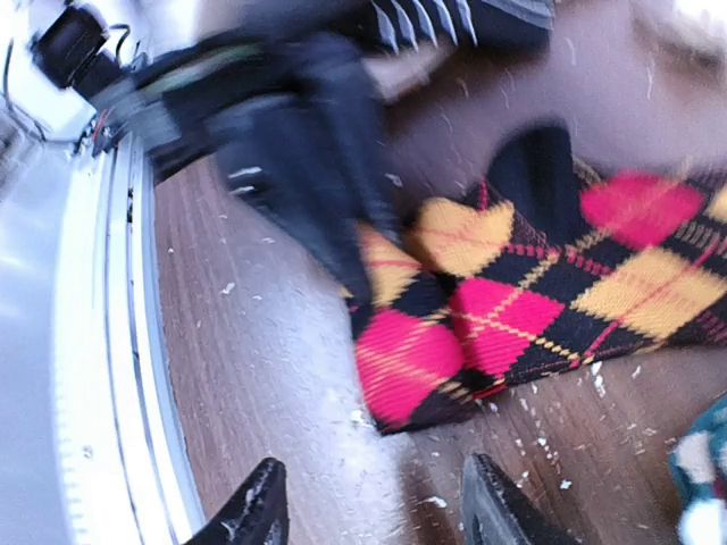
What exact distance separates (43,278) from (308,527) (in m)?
0.35

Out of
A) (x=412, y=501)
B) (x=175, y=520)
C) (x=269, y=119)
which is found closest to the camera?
(x=269, y=119)

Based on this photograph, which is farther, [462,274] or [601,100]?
[601,100]

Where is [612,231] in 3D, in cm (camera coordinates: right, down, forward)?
(9.3, -1.5, 12.7)

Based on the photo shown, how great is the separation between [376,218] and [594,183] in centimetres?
9.4

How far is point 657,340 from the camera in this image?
4.36 inches

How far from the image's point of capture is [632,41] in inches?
6.67

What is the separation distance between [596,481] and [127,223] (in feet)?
1.08

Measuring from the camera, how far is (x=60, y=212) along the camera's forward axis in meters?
0.33

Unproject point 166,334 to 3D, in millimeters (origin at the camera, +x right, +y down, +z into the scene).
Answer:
(-116, 37, 199)

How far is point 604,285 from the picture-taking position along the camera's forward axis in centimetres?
12.1

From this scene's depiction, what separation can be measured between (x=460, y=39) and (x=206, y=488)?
10.43 inches

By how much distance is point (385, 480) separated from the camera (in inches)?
5.18

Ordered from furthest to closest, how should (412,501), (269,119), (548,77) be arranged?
(548,77) > (412,501) > (269,119)

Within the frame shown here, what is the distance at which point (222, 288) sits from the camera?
7.71 inches

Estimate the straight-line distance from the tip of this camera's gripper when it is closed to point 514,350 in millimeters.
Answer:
63

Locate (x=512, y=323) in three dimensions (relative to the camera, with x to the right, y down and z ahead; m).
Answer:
(0.050, 0.018, 0.126)

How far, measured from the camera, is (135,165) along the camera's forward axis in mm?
293

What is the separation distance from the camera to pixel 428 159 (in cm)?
18.3

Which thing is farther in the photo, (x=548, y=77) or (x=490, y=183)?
(x=548, y=77)

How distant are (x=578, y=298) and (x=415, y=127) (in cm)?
12.2

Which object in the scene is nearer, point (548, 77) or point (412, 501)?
point (412, 501)

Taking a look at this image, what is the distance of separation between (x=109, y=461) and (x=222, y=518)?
184 mm

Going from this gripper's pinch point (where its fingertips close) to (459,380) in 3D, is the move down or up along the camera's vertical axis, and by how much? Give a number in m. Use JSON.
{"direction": "up", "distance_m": 0.022}

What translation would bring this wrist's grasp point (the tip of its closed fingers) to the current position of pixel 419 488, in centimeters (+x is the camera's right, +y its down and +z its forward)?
(1.7, 2.6, 3.4)

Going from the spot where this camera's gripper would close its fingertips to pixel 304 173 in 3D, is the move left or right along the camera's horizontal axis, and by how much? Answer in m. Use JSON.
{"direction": "left", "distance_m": 0.021}

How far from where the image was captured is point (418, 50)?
0.19 m
